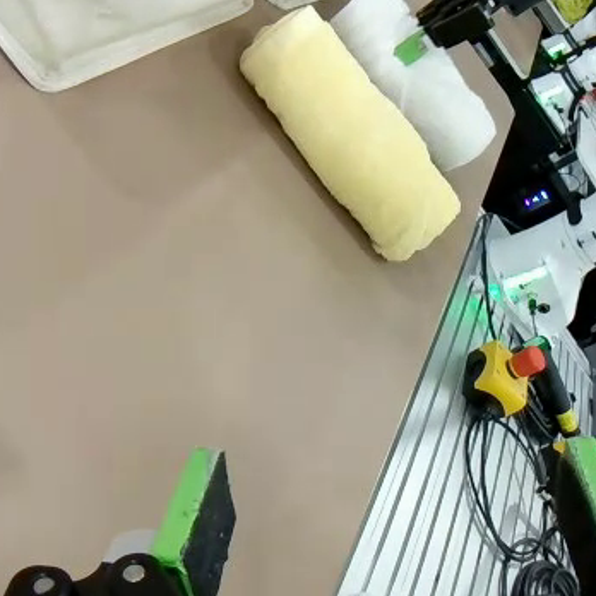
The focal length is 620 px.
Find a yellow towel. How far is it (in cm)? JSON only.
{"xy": [350, 134], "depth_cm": 45.8}
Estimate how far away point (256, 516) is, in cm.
31.2
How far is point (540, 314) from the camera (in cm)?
104.1
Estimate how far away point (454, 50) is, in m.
0.963
